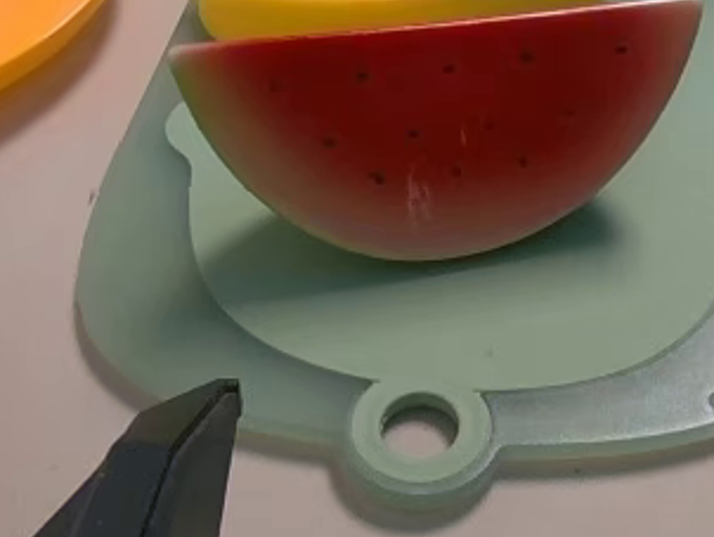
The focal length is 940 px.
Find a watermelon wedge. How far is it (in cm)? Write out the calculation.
Pixel: (419, 140)
Edges: (225, 160), (656, 118)
Size in pixels = sqrt((656 - 225)**2 + (160 - 118)**2) = 433 px
True size ~ 10.8 cm
Depth = focal length * true size / size in pixels = 940 * 10.8 / 433 = 23.4 cm
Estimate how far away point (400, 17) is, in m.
0.305
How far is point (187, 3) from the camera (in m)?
0.340
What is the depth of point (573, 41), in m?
0.216
